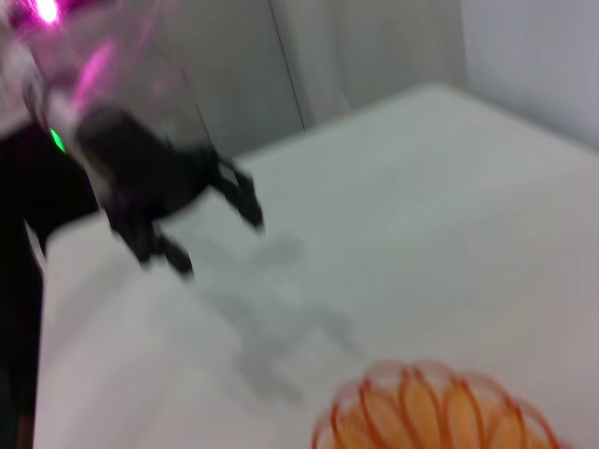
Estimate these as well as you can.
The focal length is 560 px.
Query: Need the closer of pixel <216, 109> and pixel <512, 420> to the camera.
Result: pixel <512, 420>
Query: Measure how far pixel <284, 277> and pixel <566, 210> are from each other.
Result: 26.7 cm
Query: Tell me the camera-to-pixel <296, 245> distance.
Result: 57.3 cm
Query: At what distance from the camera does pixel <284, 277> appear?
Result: 53.7 cm
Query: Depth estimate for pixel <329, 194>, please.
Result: 63.7 cm
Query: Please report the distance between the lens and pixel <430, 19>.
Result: 84.8 cm
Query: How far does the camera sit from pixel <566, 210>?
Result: 52.2 cm
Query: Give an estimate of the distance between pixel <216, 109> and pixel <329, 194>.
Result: 77.7 cm
